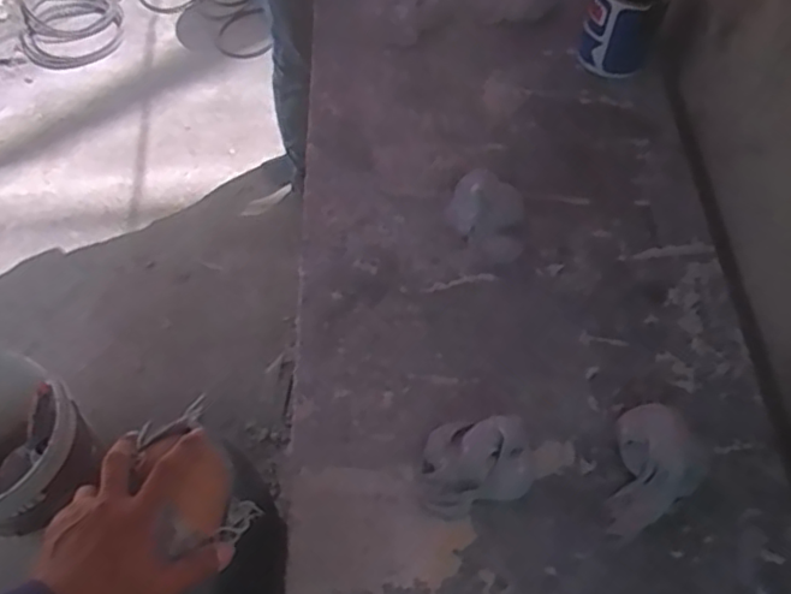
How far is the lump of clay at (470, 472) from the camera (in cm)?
66.8
